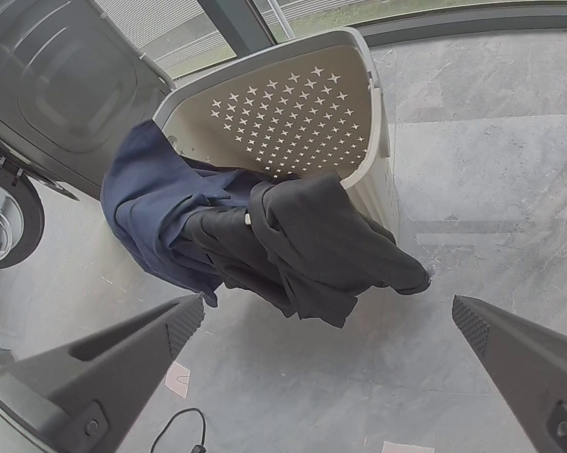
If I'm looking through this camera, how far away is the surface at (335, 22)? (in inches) 29.3 in
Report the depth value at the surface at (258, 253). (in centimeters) 32.1 cm
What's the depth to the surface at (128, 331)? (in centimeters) 7.8 cm
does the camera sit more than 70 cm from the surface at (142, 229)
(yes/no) no
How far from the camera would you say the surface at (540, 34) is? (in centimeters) 42.6 cm
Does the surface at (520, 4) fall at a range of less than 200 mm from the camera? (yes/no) no
